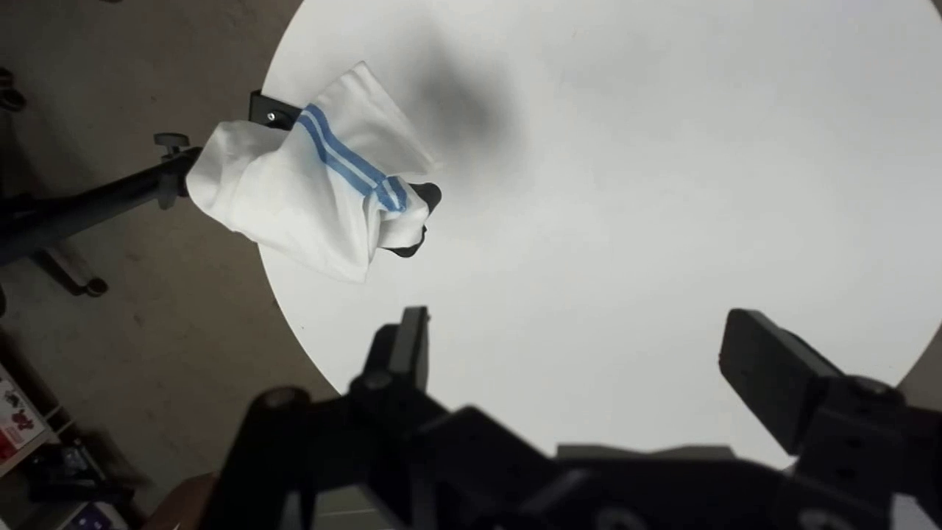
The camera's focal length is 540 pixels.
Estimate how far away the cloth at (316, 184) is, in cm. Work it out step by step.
Actual size ≈ 18.4 cm
Edges: (245, 234), (408, 121)
Size in pixels = √((408 - 245)² + (234 - 121)²) = 198 px
Distance = focal length · actual size / size in pixels = 540 · 18.4 / 198 = 50.2 cm
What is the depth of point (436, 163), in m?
0.459
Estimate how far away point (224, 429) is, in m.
2.191
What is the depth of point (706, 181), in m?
0.625
